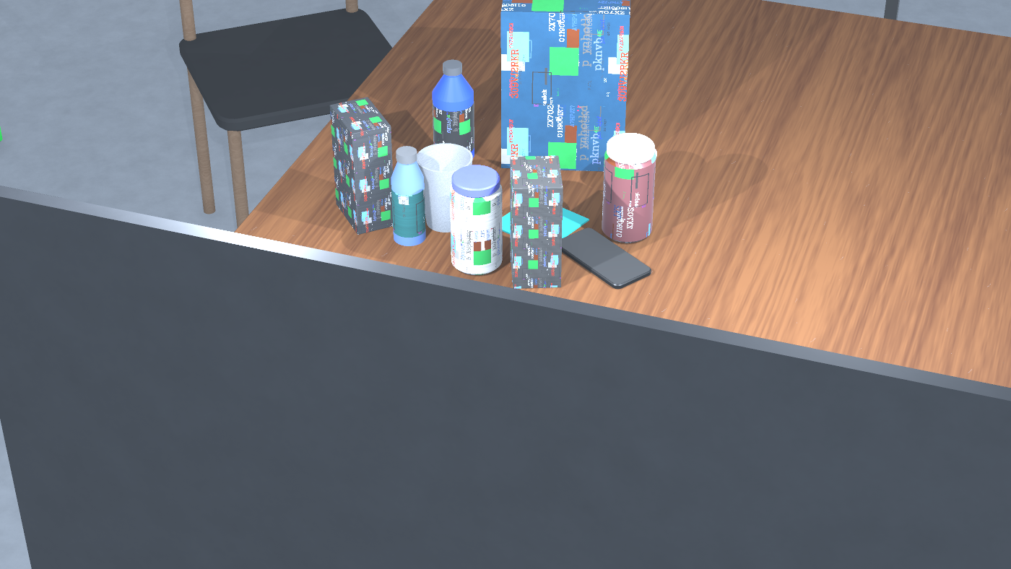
Give me the direct distance from the bottle at (408, 198) to the box at (536, 222). Tell me briefly. The real-world distance between the bottle at (408, 198) and the box at (536, 222) is approximately 0.22 m.
Camera distance of the box at (536, 222)? Tell me briefly. The camera is separated from the box at (536, 222) by 2.49 m.
Let me know the depth of the spot at (347, 211). Tell me briefly. The estimated depth of the spot at (347, 211) from the camera is 2.69 m.
Compute the depth of the jar at (628, 188) in camera coordinates. Tell me briefly. In this image, the depth of the jar at (628, 188) is roughly 2.59 m.
